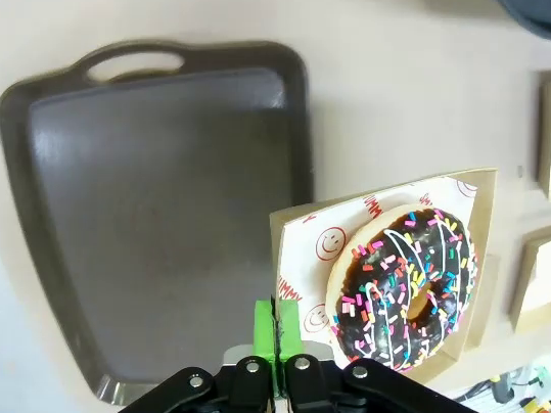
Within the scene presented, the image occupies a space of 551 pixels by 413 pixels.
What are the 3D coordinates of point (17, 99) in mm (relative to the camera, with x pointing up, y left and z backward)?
(98, 239, -274)

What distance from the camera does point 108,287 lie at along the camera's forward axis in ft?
1.186

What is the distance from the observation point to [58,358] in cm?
39.3

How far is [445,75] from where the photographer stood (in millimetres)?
323

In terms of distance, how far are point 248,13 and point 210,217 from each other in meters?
0.188

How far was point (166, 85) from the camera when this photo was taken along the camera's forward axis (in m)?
0.301

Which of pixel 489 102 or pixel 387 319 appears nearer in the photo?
pixel 387 319

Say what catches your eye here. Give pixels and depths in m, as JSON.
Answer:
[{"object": "sprinkled donut", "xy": [406, 284], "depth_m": 0.162}]

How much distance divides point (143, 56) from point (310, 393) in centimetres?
29.7

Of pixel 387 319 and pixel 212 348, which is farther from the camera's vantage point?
pixel 212 348

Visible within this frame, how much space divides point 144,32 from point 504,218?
0.437 meters

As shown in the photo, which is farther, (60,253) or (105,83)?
(60,253)

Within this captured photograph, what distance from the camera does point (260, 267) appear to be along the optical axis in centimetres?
36.8

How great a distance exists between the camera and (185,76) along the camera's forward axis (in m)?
0.300

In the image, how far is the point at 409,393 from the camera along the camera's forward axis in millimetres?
87

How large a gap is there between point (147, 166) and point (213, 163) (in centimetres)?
6.0

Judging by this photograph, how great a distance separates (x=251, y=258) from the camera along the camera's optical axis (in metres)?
0.363

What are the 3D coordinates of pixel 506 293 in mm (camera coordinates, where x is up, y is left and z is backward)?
(-121, -316, -431)
